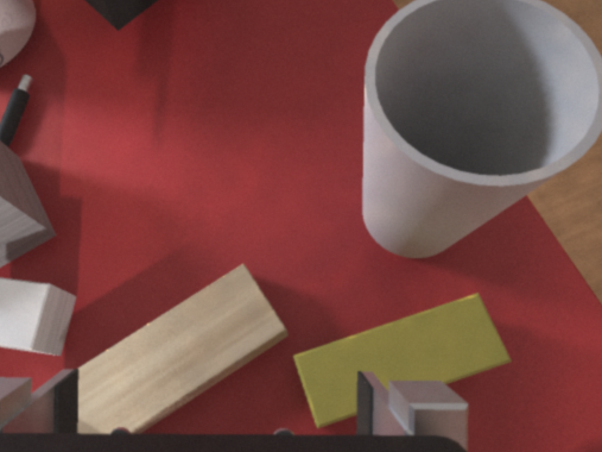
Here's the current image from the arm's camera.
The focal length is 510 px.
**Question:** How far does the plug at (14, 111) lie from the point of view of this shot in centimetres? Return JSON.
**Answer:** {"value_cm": 26.3}

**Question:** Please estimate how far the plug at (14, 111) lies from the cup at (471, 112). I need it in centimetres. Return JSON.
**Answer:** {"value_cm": 23.1}

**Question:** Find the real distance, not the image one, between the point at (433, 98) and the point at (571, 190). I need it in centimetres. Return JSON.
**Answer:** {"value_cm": 99.4}

